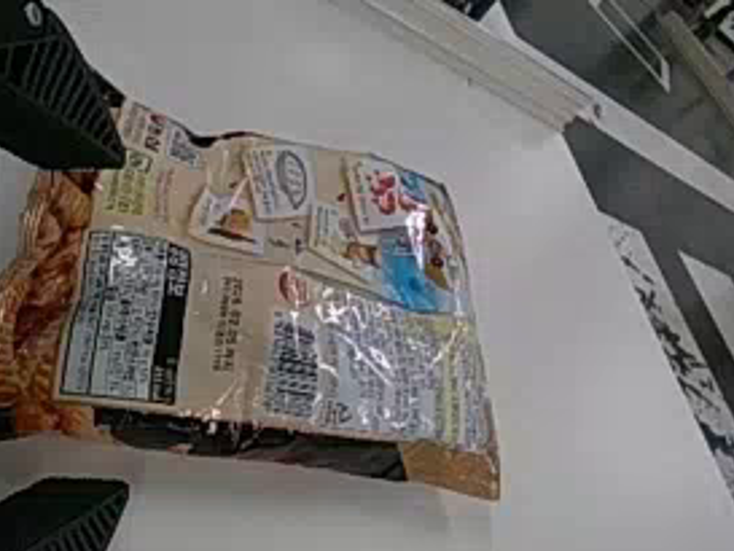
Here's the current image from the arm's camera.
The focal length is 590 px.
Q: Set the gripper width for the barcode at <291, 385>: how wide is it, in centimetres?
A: 1.7 cm
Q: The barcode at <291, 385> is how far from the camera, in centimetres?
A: 20.9 cm
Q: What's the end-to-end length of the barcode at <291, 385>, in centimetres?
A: 3.4 cm
